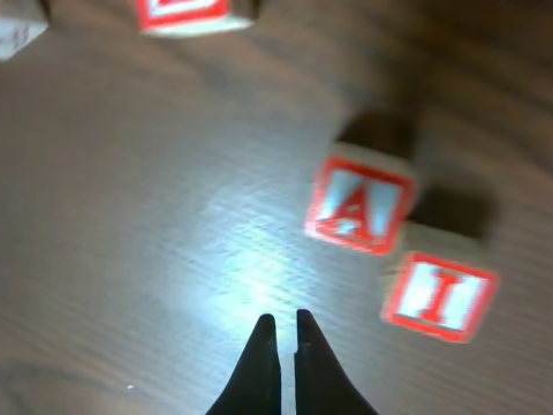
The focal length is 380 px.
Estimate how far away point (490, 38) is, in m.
0.127
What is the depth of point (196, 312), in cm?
18.9
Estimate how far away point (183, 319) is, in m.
0.192
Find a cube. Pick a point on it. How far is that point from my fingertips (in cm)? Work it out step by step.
Where the fingertips would meet: at (274, 343), depth ≈ 9.5 cm
Cube: at (172, 17), depth ≈ 11.7 cm
Ahead = object depth − fingertip depth = 11.7 − 9.5 = 2.2 cm
Right of the fingertips ≈ -3.2 cm
Down from the fingertips ≈ -9.4 cm
Distance = √(ahead² + right² + down²) = √(2.2² + (-3.2)² + (-9.4)²) = 10.2 cm
